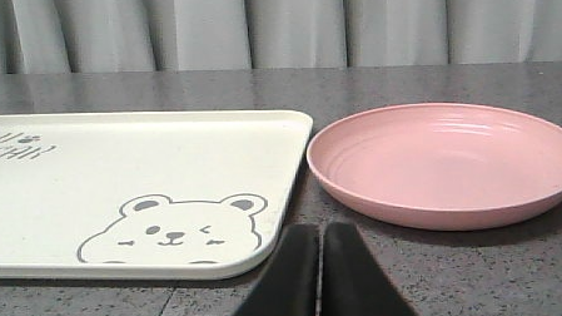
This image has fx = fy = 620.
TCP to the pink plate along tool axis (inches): 13.0
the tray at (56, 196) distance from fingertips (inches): 15.9
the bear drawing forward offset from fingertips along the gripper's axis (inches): 10.1
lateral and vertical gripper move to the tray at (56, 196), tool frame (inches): left 7.8, then down 6.1
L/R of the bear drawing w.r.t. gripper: left
